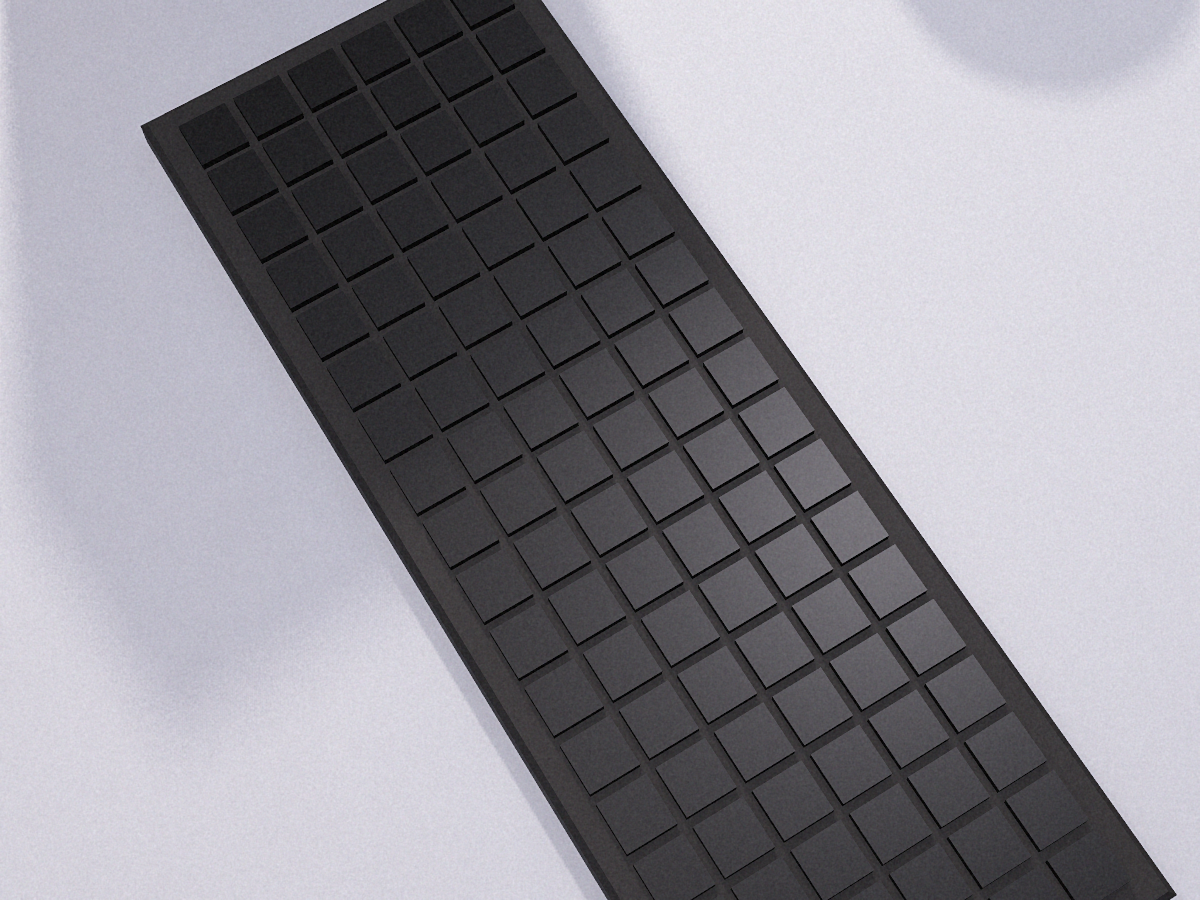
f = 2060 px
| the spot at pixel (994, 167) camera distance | 65 centimetres |
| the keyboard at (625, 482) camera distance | 59 centimetres |
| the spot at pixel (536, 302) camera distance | 61 centimetres |
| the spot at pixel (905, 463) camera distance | 61 centimetres |
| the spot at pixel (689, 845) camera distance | 55 centimetres |
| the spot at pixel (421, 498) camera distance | 59 centimetres |
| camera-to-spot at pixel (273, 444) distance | 61 centimetres |
